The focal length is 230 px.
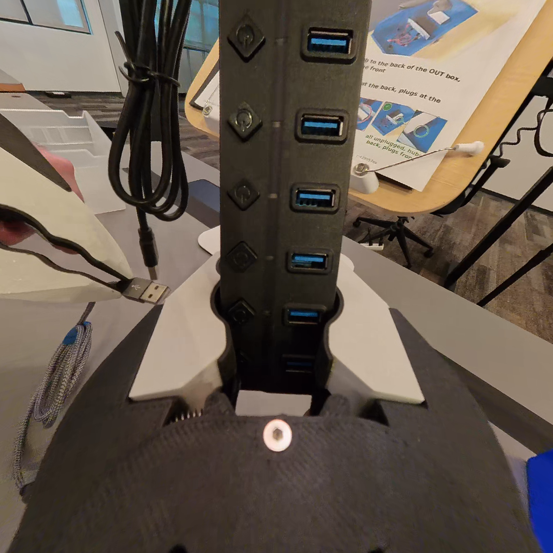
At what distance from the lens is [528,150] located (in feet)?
9.36

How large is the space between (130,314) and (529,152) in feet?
14.67

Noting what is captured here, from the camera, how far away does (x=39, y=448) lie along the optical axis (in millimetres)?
175

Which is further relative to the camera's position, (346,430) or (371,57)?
(371,57)

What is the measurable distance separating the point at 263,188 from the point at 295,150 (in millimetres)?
16

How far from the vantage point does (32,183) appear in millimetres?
117

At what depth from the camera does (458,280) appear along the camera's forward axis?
69.28 inches

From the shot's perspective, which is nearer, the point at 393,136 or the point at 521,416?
the point at 393,136

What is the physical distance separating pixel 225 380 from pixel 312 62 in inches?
4.00

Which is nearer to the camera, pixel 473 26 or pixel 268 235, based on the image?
pixel 268 235

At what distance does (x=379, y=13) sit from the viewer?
0.23 meters

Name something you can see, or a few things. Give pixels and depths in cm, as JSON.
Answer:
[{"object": "USB-A plug", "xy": [146, 291], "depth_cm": 14.1}, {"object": "black USB hub", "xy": [281, 179], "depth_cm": 7.9}]

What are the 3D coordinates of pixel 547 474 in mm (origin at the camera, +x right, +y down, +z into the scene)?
(222, 162, 190)

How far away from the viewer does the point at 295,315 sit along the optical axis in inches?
3.61

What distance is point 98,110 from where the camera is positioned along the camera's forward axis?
11.141 feet

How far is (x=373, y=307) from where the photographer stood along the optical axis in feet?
0.30

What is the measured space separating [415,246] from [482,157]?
2.12 m

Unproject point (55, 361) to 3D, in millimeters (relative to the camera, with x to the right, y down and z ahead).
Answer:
(-203, 78, 214)
